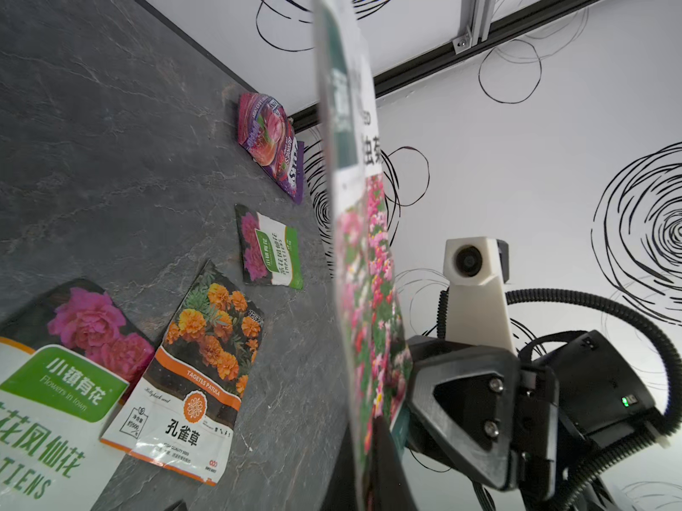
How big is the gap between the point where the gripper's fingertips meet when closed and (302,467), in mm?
373

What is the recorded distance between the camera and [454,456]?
13.0 centimetres

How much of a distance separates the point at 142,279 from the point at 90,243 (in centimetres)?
4.3

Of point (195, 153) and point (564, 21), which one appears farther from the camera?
point (564, 21)

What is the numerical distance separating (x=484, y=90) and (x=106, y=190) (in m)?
0.656

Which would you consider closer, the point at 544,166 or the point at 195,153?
the point at 195,153

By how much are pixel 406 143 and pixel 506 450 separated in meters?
0.597

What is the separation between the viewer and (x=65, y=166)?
23.0 centimetres

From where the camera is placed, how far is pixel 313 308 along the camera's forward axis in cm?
52.9

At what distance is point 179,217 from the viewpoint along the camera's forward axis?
311mm

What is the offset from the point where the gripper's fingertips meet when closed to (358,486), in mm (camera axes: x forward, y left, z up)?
(-33, 4, 4)

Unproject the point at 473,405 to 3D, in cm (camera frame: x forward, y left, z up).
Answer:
(15.0, -7.3, -7.7)

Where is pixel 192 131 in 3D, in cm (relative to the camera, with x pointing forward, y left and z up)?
(36.0, 17.6, 13.8)

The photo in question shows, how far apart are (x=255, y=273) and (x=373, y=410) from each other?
0.335 meters

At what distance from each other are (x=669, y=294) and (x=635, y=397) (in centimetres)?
52.4

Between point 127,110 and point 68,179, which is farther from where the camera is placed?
point 127,110

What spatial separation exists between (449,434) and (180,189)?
326 millimetres

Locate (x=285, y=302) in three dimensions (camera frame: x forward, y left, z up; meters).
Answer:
(0.450, 0.084, -0.069)

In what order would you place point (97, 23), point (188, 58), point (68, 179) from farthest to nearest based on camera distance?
point (188, 58)
point (97, 23)
point (68, 179)

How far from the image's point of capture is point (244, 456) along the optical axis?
1.017ft

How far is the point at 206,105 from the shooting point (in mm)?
394

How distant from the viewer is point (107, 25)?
29.3cm

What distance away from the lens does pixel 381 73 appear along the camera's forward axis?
24.49 inches

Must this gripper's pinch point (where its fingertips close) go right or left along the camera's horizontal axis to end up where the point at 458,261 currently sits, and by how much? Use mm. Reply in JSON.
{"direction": "right", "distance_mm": 79}

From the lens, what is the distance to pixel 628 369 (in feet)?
0.580

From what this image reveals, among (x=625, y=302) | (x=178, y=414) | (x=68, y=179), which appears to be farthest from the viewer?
(x=625, y=302)

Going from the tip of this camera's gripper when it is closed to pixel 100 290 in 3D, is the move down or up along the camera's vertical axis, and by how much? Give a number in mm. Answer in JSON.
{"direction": "up", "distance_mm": 27}
